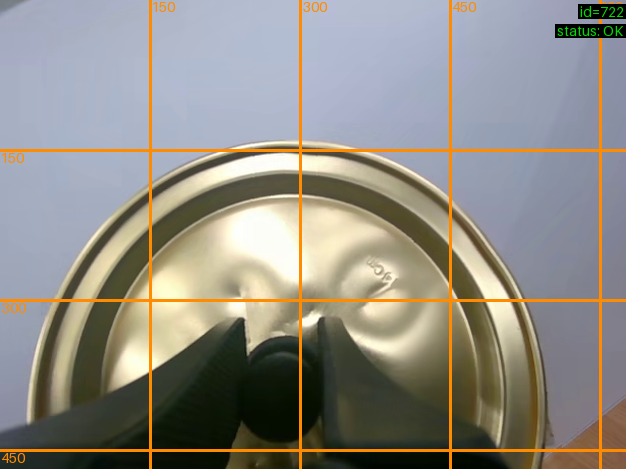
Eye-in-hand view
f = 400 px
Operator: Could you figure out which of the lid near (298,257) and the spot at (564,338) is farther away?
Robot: The spot at (564,338) is further.
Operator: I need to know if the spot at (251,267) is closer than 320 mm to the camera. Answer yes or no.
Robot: Yes
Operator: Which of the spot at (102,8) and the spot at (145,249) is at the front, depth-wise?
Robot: The spot at (145,249) is closest.
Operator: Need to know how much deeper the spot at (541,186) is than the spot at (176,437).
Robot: The spot at (541,186) is 401 mm farther back.
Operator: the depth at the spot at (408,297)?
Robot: Close to 144 mm.
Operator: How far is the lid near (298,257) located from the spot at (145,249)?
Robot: 57 mm or so.
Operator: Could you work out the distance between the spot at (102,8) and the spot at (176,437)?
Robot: approx 436 mm
